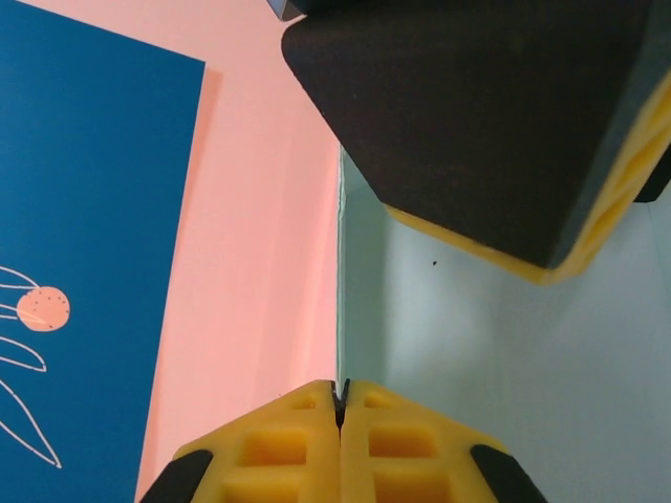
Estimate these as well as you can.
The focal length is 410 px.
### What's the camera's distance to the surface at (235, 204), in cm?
37.9 cm

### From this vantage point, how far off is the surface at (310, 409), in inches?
3.0 in

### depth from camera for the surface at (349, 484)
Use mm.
55 mm

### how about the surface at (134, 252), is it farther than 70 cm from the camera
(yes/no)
no

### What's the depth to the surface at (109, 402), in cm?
34.8 cm

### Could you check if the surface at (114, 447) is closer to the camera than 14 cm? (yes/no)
no

